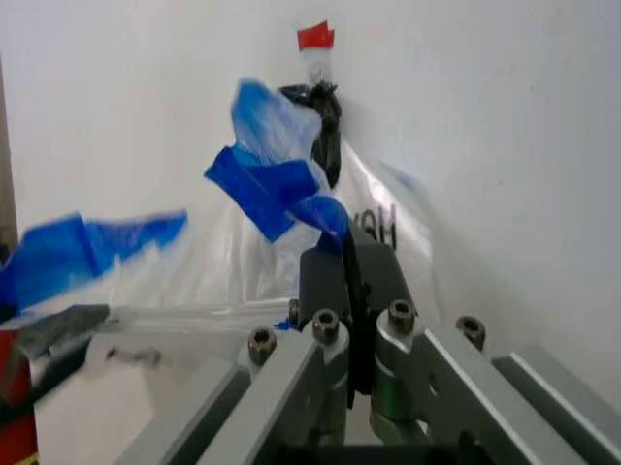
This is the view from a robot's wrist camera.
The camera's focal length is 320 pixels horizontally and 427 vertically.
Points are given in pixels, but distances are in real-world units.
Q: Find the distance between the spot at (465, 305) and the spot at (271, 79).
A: 0.395 m
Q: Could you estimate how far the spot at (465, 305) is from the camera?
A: Looks like 0.436 m.
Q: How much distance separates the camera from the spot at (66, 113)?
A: The spot at (66, 113) sits about 0.685 m away.
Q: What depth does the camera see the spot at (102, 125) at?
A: Estimated at 0.652 m.
